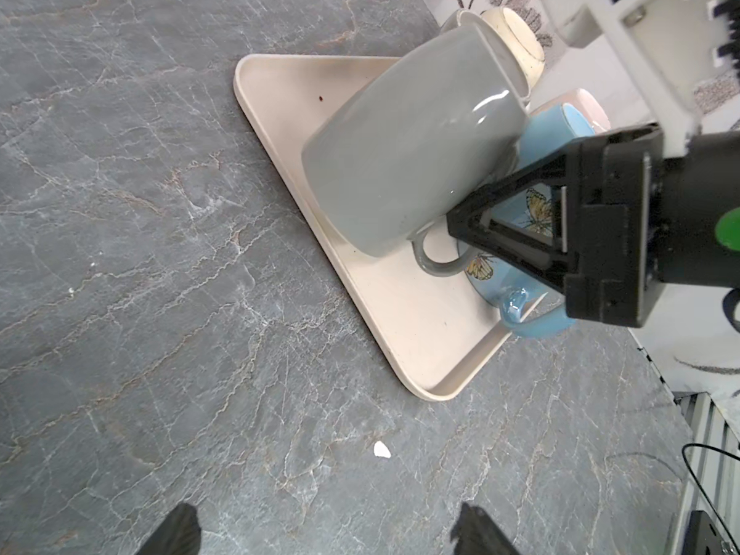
> Is it the case that the surface at (48,260) is closer to the camera than the surface at (648,488)? Format: JSON
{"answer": true}
> Tell me the distance from the viewpoint to the surface at (426,162). (Unit: mm) Format: JSON
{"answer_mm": 217}
> Could you check if the surface at (480,237) is closer to the camera than 96 mm? Format: JSON
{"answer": false}
